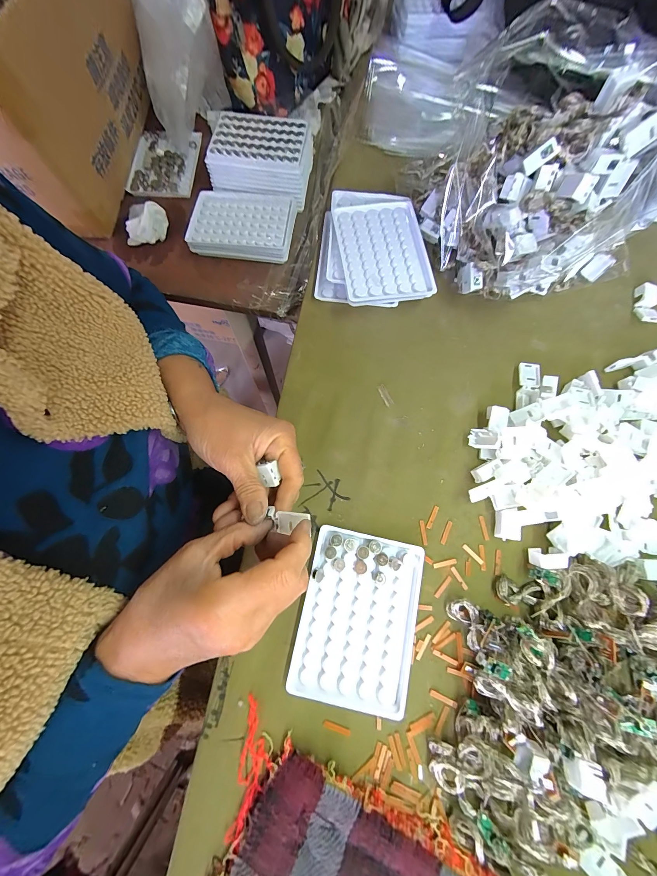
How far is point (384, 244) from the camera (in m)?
0.334
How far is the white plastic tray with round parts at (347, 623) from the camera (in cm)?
25.9
